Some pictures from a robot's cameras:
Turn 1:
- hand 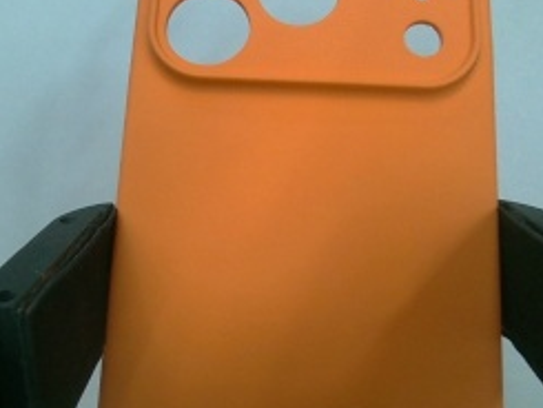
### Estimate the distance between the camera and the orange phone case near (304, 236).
About 3.2 inches

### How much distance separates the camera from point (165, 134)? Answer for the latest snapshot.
About 3.3 inches

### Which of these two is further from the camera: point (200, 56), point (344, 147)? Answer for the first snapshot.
Point (200, 56)

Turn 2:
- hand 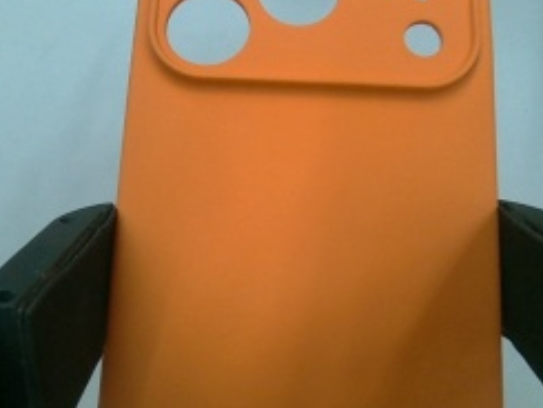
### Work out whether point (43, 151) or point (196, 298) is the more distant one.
Point (43, 151)

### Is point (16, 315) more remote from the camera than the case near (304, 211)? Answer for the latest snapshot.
Nope

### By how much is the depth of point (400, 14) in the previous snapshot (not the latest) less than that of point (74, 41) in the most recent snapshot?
5.9 inches

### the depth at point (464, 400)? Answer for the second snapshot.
About 3.1 inches

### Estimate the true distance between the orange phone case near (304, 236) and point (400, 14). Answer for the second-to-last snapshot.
About 1.8 inches

